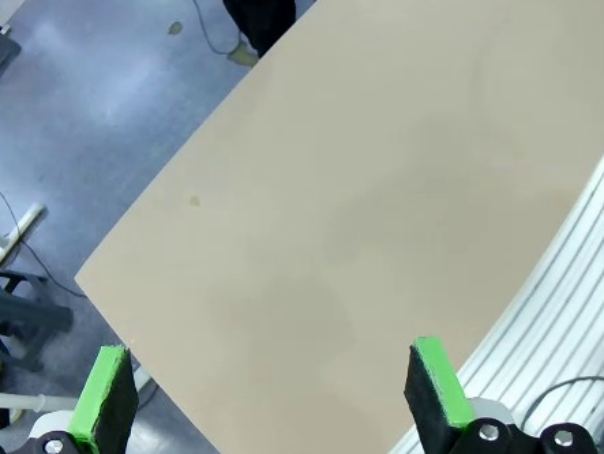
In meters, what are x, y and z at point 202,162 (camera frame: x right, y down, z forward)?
(-0.174, -0.112, 0.851)

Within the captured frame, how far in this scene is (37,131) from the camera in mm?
2311

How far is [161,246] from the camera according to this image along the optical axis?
819 millimetres

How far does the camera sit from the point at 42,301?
1881 mm

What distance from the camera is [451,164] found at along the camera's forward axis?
729mm

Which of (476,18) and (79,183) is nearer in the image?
(476,18)

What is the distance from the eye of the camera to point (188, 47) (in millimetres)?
2181

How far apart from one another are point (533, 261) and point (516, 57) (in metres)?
0.351

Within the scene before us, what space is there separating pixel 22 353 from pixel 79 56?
62.76 inches

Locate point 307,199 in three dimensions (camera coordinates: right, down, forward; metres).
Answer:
(0.009, -0.042, 0.775)

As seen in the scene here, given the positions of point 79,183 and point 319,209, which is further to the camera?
point 79,183

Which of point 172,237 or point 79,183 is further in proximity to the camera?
point 79,183

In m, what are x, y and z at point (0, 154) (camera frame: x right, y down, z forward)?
(-1.644, -0.394, 2.346)

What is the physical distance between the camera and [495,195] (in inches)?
27.42

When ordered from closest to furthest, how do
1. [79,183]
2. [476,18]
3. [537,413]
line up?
[537,413] → [476,18] → [79,183]

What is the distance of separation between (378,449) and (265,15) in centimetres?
129.0

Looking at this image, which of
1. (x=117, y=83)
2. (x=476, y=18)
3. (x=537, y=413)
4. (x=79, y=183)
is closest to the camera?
(x=537, y=413)

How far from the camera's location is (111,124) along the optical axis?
2.163m

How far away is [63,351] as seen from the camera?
1.843 m

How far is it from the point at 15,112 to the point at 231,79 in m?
1.369

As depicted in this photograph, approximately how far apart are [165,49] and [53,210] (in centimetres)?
93.4

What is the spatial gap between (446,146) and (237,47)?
5.237 feet

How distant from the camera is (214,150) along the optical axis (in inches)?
33.48
